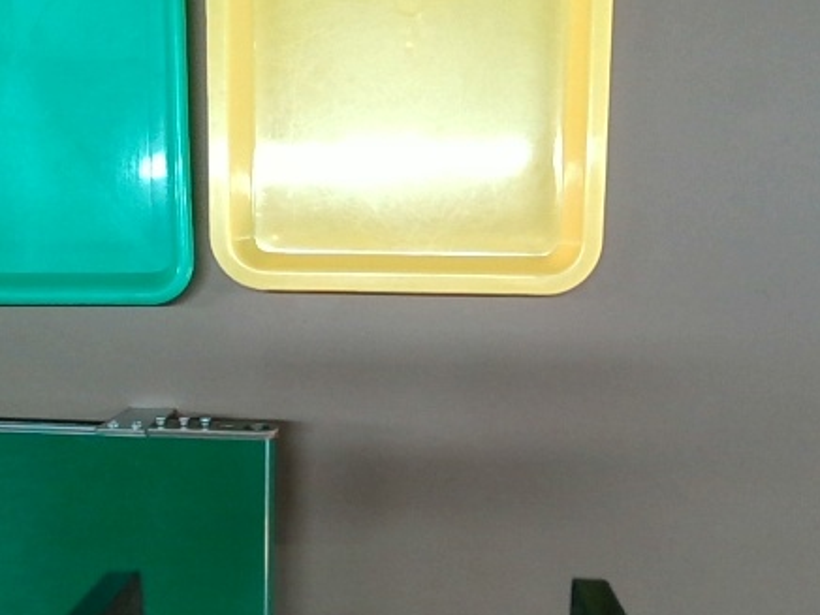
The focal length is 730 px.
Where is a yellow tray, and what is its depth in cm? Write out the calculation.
Pixel: (407, 66)
Edges: (209, 85), (608, 85)
Size in pixels = 608 - 209 = 399 px
Physical size: about 26.5 cm
Depth = focal length * physical size / size in pixels = 730 * 26.5 / 399 = 48.5 cm
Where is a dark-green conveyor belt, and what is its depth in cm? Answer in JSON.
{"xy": [32, 535], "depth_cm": 46.8}
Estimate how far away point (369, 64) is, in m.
0.501
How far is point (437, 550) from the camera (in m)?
0.541
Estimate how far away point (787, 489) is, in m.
0.536
